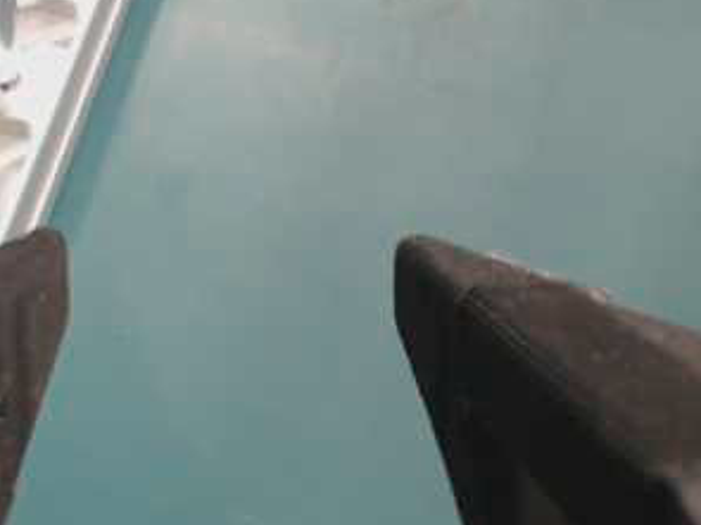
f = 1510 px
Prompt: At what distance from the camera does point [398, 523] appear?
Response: The scene depth at point [398, 523] is 28.5 centimeters.

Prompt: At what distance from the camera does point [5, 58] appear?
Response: In camera coordinates, point [5, 58] has a depth of 28.3 centimeters.

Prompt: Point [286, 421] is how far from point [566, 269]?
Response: The distance separating point [566, 269] and point [286, 421] is roughly 7.0 centimeters.

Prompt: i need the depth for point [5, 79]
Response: Along the camera's viewing axis, point [5, 79] is 28.6 centimeters out.

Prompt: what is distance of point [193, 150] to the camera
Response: In this image, the depth of point [193, 150] is roughly 32.2 centimeters.

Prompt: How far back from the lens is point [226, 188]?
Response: From the viewpoint of this photo, point [226, 188] is 31.8 centimeters away.

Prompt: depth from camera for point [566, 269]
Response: Relative to the camera, point [566, 269] sits at a depth of 32.0 centimeters.

